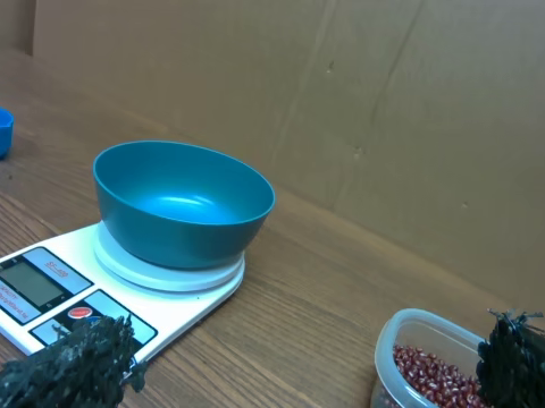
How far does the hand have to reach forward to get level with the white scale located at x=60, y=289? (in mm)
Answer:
161 mm more.
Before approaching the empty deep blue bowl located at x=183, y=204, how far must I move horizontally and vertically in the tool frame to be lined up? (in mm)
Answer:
Go 148 mm left and 103 mm down.
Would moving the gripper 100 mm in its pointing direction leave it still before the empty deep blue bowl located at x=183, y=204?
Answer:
Yes
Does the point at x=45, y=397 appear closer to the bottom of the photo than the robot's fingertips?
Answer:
Yes.
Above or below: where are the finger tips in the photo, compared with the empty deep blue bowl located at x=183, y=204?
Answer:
In the photo, the finger tips are below the empty deep blue bowl located at x=183, y=204.
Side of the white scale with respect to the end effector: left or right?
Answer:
Left.
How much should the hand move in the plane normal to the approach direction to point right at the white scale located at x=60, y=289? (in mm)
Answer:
The gripper should go 201 mm left and 112 mm down.
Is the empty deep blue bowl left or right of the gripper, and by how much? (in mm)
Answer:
148 mm left.
